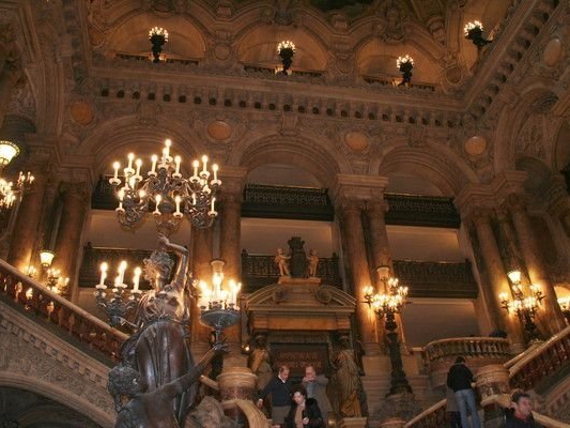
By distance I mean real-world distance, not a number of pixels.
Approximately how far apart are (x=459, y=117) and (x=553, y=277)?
563 cm

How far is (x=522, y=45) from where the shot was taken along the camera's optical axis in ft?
48.2

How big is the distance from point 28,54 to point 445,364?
11124 mm

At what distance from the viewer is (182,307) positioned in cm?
415

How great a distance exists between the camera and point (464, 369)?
25.4 feet

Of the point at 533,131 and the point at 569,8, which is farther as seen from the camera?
the point at 533,131

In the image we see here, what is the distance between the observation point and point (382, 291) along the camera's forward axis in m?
13.4

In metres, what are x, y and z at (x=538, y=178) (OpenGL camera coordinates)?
(8.10, 1.15, -17.41)

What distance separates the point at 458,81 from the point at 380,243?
6.77 meters

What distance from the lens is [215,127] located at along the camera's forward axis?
1558 cm

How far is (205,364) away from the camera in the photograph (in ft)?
11.7

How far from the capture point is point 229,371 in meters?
7.72

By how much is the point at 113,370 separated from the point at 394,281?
34.6 feet

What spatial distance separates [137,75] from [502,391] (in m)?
12.3

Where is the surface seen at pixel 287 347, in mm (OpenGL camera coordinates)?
(51, -3154, -12945)

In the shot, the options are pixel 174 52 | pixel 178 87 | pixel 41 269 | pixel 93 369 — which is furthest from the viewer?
pixel 174 52

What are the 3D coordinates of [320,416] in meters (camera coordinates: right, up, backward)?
(0.38, -2.20, -5.92)

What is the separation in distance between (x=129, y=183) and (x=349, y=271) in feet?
28.2

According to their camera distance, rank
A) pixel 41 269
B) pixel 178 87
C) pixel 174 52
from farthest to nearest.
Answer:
pixel 174 52 > pixel 178 87 > pixel 41 269

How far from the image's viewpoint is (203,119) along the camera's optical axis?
15727 mm

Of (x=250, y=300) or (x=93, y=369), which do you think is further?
(x=250, y=300)

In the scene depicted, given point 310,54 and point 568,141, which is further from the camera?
point 310,54

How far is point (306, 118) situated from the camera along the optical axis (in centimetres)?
1639
